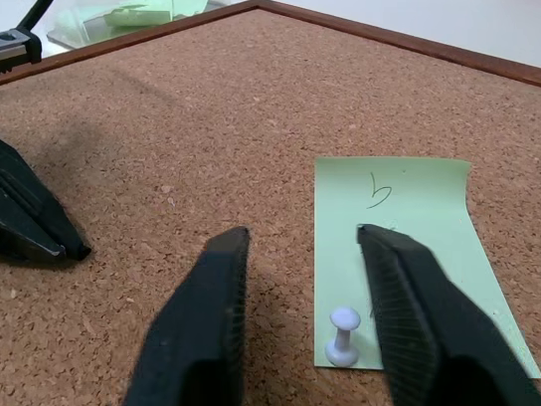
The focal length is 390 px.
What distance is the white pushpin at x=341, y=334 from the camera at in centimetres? 8.8 centimetres
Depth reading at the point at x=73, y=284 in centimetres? 11.3 centimetres
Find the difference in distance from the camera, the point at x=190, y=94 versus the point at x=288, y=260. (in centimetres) 8.8 centimetres
